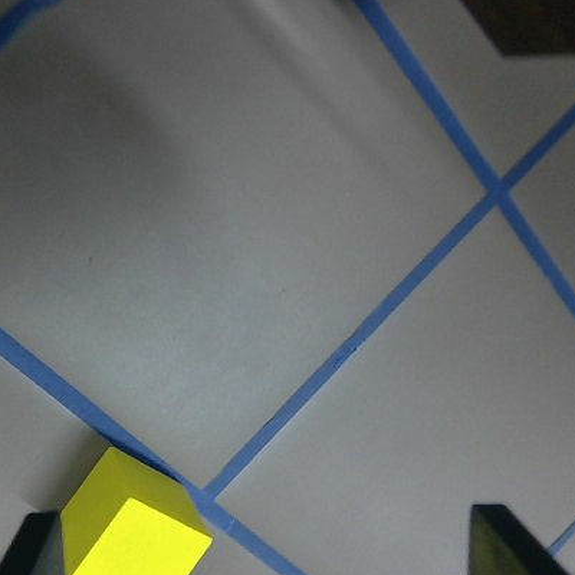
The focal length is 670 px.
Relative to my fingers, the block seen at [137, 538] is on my left.
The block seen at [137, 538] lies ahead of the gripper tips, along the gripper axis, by 14.1 cm.
